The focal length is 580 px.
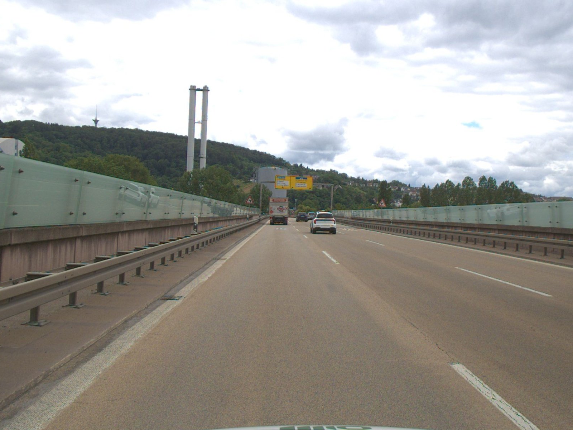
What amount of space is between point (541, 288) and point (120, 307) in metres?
8.87

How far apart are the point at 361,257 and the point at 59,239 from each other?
13125mm

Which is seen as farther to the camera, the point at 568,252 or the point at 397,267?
the point at 568,252

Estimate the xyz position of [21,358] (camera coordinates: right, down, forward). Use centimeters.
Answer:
(-262, 135, 576)

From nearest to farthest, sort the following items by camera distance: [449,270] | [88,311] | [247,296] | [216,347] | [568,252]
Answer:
[216,347], [88,311], [247,296], [449,270], [568,252]

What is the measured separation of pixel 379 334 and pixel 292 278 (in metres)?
6.51

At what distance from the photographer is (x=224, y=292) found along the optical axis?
1135 centimetres

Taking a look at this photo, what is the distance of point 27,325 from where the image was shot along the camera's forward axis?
717 centimetres

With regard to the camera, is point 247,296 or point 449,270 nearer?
point 247,296

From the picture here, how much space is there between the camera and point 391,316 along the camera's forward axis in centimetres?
889

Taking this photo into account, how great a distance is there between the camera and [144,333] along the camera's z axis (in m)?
7.40

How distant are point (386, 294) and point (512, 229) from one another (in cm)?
1883

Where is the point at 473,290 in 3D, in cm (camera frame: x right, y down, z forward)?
(398, 151, 1220)

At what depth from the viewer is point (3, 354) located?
5733 mm

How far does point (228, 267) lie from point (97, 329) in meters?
9.39

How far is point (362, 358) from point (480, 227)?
27.6 m

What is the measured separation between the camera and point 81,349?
20.4 feet

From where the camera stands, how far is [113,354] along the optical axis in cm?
627

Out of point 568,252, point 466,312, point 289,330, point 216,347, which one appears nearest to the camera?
point 216,347

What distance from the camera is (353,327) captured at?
26.1 feet

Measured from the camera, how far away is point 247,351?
6522 mm

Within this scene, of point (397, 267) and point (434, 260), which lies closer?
point (397, 267)

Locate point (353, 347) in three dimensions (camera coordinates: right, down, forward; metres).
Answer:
(0.78, 1.47, 6.72)
